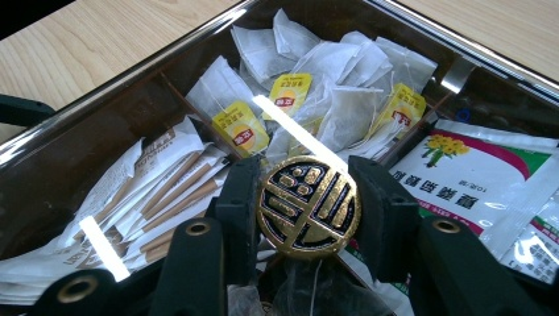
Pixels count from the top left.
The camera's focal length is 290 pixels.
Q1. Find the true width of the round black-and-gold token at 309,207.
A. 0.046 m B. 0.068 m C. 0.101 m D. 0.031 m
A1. D

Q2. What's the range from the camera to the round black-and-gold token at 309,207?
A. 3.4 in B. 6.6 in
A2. A

